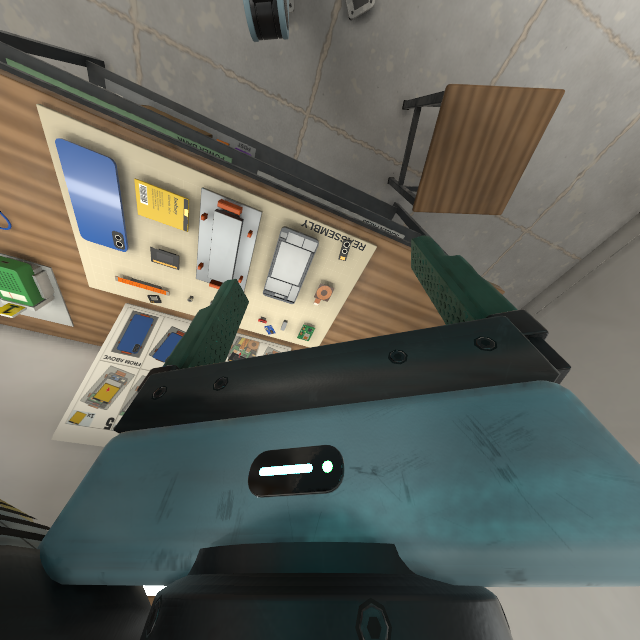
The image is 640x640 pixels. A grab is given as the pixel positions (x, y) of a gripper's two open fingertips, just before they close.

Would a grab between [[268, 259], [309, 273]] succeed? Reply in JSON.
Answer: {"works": true}

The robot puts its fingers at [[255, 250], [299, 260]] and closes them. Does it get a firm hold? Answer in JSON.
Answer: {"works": false, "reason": "finger_hits_object"}

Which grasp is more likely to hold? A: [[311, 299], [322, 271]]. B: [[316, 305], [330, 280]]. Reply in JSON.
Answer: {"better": "B", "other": "slips"}

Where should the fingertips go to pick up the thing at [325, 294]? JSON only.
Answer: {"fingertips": [[310, 290], [334, 296]]}

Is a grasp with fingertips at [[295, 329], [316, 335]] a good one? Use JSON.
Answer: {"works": true}

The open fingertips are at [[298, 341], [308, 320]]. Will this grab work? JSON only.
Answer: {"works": true}

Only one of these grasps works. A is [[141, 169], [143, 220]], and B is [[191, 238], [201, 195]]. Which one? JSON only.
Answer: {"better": "A", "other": "slips"}

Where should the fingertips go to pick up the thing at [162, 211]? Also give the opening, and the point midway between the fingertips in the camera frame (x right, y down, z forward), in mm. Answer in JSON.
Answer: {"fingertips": [[164, 180], [166, 230]], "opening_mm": 89, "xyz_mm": [-276, -201, 412]}

